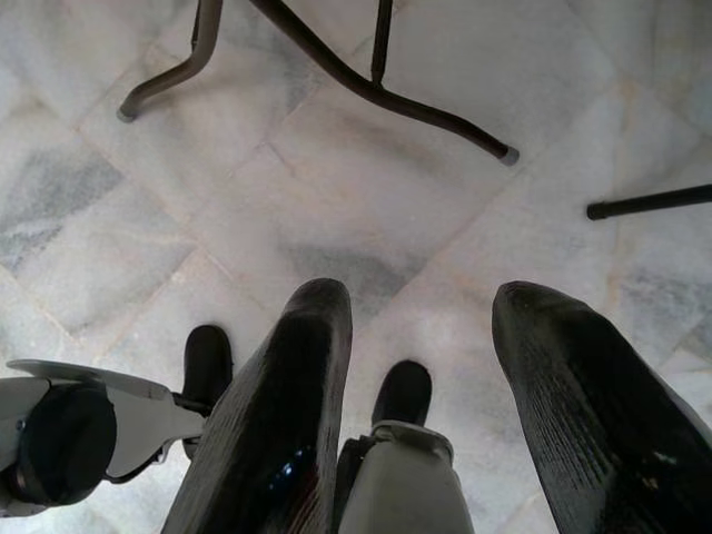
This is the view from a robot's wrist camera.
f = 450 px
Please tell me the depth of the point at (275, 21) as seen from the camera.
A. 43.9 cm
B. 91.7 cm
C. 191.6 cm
A
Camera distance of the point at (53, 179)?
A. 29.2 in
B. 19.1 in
A
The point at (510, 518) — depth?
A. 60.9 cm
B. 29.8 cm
A
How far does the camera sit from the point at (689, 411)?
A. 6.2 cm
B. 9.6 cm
A
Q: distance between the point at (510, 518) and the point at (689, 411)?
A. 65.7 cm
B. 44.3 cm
A
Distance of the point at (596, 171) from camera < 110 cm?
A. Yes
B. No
A
